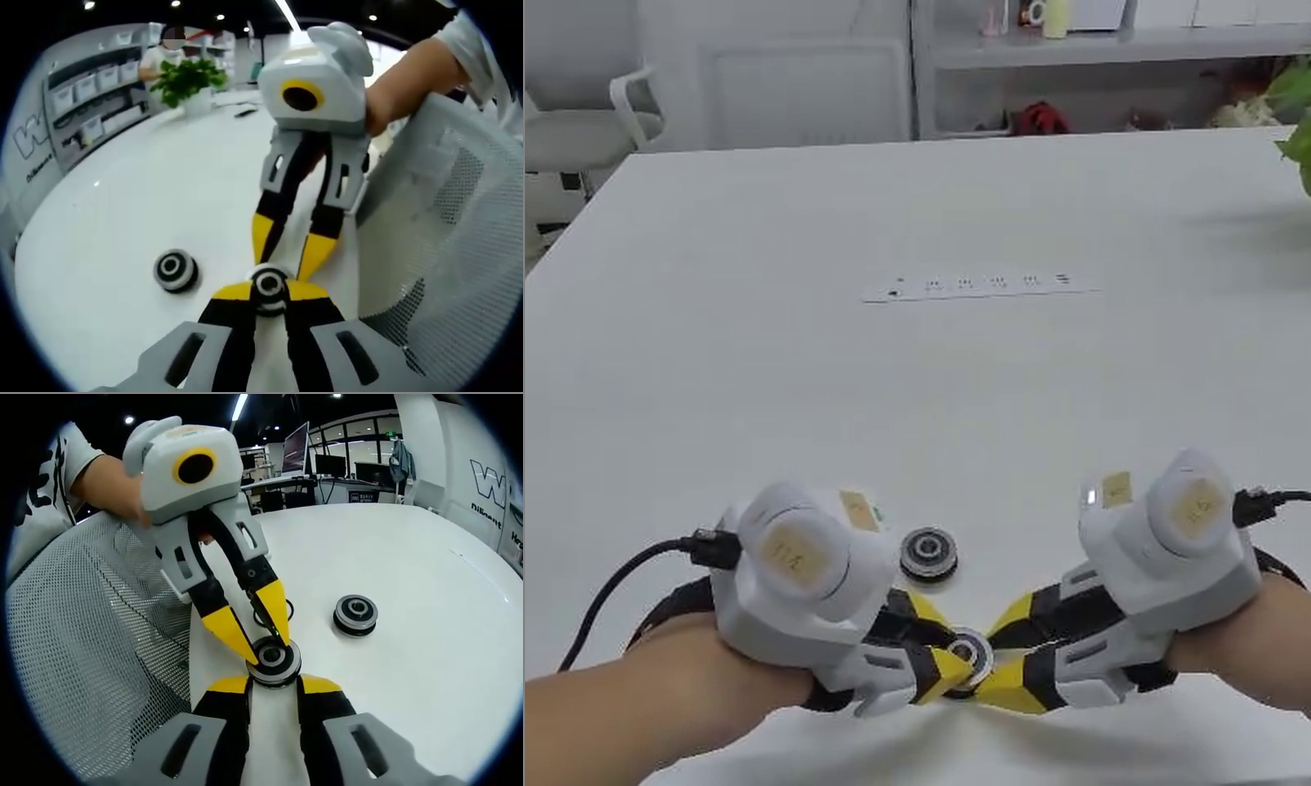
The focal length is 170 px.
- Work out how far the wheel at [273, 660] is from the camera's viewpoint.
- About 12.0 centimetres.
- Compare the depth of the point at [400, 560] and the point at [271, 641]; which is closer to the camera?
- The point at [271, 641].
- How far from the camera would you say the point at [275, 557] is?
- About 28.1 centimetres.
